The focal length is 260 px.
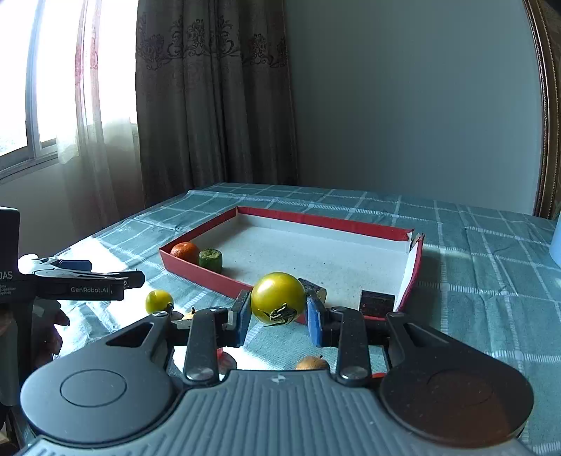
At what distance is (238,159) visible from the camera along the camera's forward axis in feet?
3.672

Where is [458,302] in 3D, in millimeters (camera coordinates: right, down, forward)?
(205, 77, 240)

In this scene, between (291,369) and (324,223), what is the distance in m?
0.250

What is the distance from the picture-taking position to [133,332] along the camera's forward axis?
0.075m

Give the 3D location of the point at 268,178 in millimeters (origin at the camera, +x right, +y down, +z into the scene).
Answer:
(-43, -284, 1325)

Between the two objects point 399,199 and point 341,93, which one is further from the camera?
point 341,93

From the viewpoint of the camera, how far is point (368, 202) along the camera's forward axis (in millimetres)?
565

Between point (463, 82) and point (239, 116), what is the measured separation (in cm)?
96.5

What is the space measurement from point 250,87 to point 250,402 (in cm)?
132.8

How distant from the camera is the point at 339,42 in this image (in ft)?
3.260

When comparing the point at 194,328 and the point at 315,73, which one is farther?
the point at 315,73

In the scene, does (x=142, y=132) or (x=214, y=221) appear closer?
(x=214, y=221)

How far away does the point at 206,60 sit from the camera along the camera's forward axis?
848 mm

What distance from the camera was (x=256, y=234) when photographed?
439 millimetres

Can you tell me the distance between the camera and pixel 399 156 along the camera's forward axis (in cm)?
104.2

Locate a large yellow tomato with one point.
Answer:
(276, 297)

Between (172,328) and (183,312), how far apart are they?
210 millimetres

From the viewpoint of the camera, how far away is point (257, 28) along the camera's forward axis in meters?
1.011
